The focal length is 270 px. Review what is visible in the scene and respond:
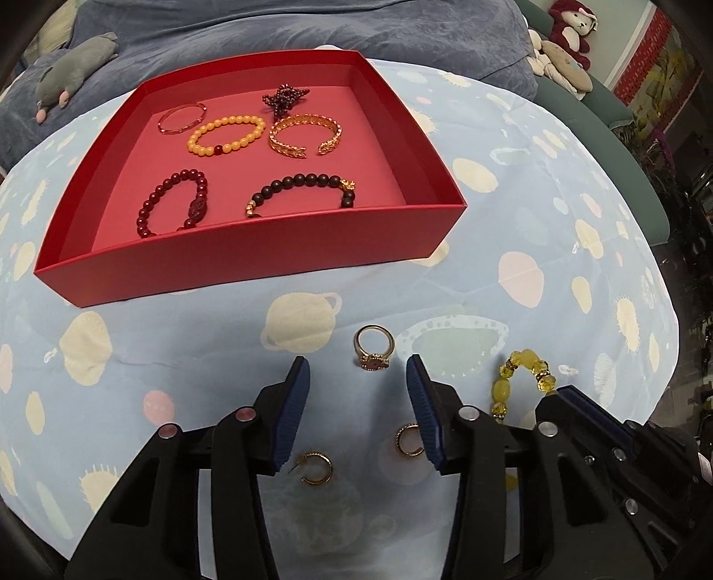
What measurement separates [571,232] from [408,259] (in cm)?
20.2

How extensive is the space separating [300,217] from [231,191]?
3.78 inches

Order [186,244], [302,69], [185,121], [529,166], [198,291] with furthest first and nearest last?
[529,166] > [302,69] > [185,121] > [198,291] > [186,244]

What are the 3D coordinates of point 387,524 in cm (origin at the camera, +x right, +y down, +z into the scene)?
(1.5, 11.6, 9.9)

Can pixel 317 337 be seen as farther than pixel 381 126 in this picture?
No

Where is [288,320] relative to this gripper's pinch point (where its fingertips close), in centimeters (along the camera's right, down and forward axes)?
(-3.5, -1.9, 0.5)

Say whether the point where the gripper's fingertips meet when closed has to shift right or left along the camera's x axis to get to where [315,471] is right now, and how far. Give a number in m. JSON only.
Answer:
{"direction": "left", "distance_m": 0.019}

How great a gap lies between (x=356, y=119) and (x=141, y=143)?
21.5 cm

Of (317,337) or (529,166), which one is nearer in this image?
(317,337)

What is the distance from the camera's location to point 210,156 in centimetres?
17.7

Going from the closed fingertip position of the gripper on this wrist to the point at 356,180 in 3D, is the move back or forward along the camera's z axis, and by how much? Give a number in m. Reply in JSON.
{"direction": "forward", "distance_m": 0.053}

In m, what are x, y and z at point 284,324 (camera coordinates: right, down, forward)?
(-0.037, 0.017, 0.135)

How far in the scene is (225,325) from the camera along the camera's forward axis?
5.08 inches

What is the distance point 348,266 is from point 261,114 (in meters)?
0.181

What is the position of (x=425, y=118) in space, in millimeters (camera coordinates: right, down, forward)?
(73, -184, 247)

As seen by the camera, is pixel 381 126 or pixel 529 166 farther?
pixel 529 166

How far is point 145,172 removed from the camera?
16.2 centimetres

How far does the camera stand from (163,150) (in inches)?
6.92

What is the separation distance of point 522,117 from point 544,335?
393 millimetres

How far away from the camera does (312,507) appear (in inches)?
3.88

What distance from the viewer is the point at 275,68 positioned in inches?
8.27

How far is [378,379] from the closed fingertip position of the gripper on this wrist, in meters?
0.014

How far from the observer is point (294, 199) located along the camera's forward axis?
0.168m

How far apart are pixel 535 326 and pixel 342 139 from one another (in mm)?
206

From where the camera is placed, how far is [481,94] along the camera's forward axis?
0.329 metres

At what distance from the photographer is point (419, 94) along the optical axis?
277 millimetres

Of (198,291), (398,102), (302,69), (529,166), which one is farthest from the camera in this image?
(529,166)
